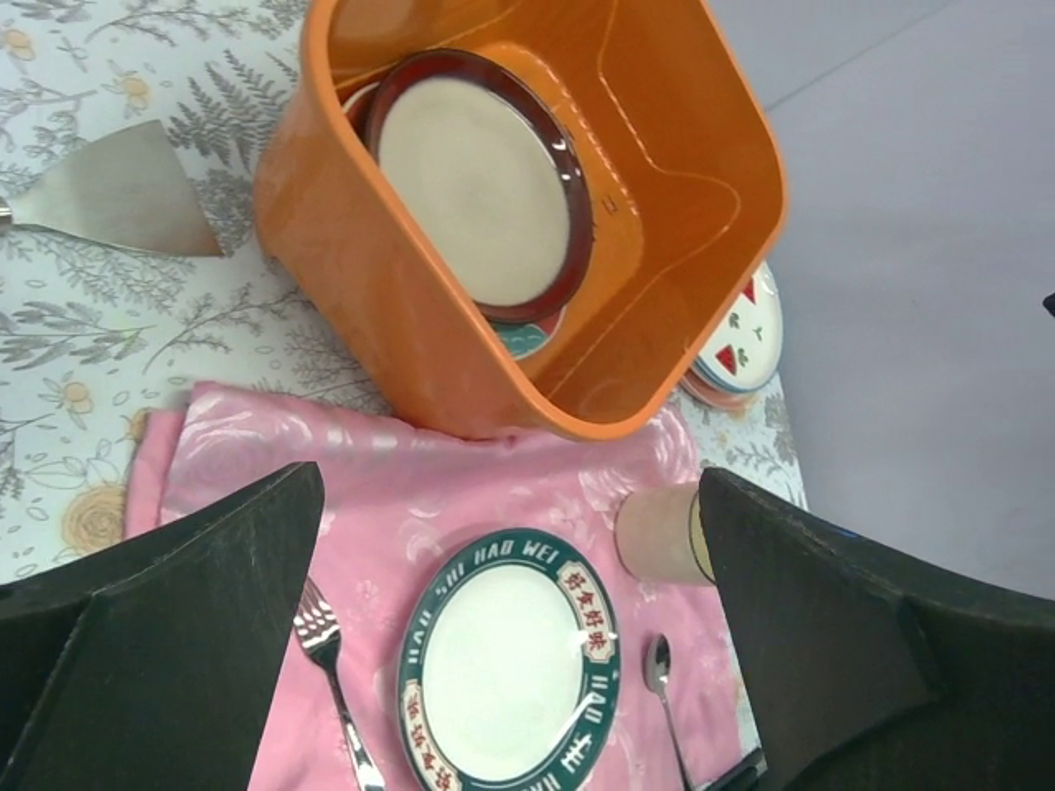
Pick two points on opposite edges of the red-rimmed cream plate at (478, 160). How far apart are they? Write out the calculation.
Physical size: about 20.1 cm
Edges: (407, 60), (573, 292)
Apparent size = sqrt((573 - 407)^2 + (292 - 60)^2) = 285 px
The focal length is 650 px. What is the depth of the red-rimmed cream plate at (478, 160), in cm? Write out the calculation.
Depth = focal length * physical size / apparent size = 650 * 20.1 / 285 = 45.8 cm
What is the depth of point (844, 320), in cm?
78.3
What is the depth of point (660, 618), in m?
0.580
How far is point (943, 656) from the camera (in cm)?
6.4
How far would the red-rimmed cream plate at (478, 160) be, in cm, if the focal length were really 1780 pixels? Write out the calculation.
Depth = focal length * physical size / apparent size = 1780 * 20.1 / 285 = 125.5 cm
